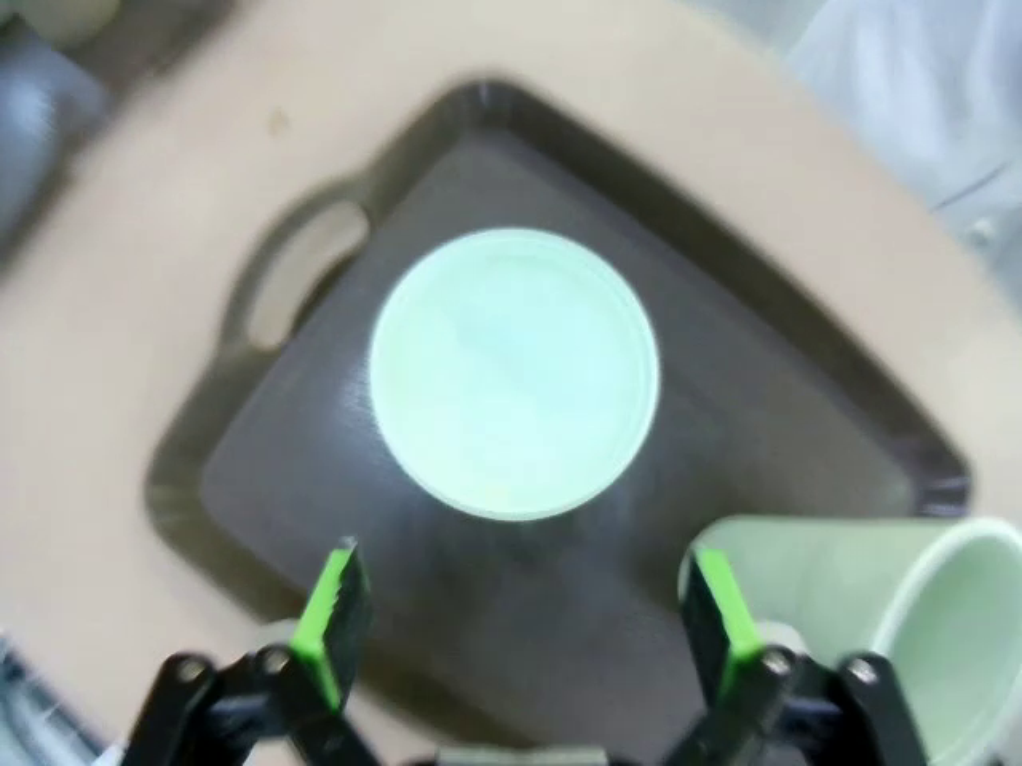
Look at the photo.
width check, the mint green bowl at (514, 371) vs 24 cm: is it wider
No.
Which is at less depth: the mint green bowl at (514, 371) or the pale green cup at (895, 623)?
The pale green cup.
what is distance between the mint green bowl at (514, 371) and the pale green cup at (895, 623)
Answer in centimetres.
Around 17.5 cm.
